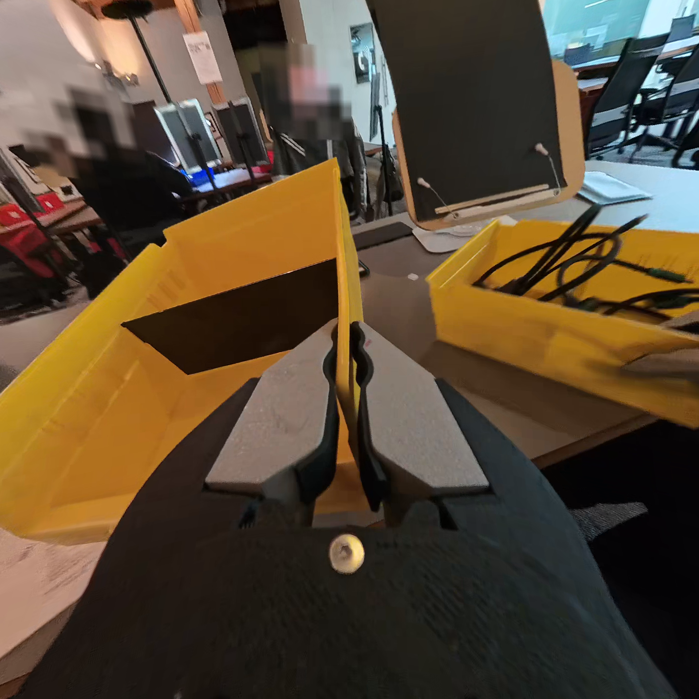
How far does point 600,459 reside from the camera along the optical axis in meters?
0.481

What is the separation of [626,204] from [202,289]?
88.8cm

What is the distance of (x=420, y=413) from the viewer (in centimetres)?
8.3

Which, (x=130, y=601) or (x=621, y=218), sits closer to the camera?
(x=130, y=601)

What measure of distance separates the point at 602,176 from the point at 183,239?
1.010 meters

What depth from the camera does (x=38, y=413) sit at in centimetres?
17.4

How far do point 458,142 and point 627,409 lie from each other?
49.7 cm

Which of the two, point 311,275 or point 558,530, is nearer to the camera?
point 558,530

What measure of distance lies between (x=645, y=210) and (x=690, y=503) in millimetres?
588

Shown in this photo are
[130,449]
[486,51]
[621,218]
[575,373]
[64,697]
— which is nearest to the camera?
[64,697]

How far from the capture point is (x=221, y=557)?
0.049 metres

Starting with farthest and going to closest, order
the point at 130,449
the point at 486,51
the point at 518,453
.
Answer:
the point at 486,51 → the point at 130,449 → the point at 518,453

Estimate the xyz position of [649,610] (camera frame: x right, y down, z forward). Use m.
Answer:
(0.300, 0.262, 0.294)

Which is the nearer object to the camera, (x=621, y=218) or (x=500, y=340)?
(x=500, y=340)

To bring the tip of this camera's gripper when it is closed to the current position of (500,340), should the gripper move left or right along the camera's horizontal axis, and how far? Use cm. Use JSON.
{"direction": "right", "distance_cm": 18.1}

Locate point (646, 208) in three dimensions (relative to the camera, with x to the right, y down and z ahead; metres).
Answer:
(0.629, -0.298, 0.622)

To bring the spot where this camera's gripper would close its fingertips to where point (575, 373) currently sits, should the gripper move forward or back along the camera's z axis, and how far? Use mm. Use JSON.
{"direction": "forward", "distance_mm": 160}

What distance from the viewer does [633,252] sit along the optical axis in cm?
37.0

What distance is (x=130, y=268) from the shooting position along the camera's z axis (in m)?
0.264

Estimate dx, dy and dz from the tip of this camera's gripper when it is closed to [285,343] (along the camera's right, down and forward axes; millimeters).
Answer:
(-57, 9, 111)

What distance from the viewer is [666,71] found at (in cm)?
328.4

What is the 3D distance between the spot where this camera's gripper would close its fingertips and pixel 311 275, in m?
0.081

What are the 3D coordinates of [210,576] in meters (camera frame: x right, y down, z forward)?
(-0.022, 0.036, 0.047)

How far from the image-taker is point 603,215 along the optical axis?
63.5 cm

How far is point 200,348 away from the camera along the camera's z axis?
26.2cm

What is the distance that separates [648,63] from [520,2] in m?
2.721

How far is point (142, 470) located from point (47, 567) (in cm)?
18.4
